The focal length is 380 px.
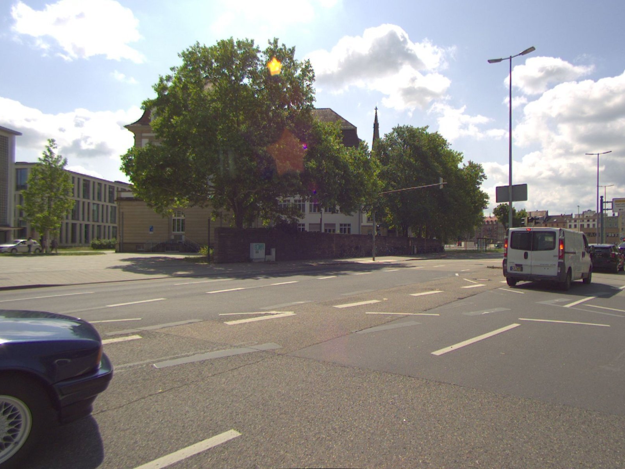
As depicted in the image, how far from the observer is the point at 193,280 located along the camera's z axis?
48.9 ft

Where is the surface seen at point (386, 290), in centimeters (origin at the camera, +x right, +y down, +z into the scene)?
(209, 153, 1078)

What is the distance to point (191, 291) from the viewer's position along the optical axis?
11.1 meters

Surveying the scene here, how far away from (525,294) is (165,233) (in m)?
41.3

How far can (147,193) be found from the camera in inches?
1103

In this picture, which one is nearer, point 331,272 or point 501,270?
point 501,270

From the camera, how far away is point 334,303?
866 cm

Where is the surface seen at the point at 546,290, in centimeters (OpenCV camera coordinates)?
(693, 160, 1115)

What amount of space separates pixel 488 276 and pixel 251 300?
10.6m

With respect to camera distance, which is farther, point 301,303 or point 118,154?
point 118,154

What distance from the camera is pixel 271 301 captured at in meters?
9.14

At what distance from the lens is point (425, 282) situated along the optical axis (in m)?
12.9

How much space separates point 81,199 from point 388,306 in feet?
250

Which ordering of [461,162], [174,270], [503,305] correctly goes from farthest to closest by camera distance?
[461,162]
[174,270]
[503,305]

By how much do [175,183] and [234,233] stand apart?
211 inches

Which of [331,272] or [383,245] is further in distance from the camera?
[383,245]

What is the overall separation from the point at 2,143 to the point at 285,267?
130 feet

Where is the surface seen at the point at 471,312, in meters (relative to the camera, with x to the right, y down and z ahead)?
(3.21, 1.52, 7.66)

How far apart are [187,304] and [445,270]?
13.3 m

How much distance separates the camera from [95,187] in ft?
241

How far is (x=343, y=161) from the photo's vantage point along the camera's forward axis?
27.3m

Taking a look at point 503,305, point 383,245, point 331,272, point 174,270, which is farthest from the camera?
point 383,245

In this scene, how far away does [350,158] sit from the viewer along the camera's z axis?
1137 inches
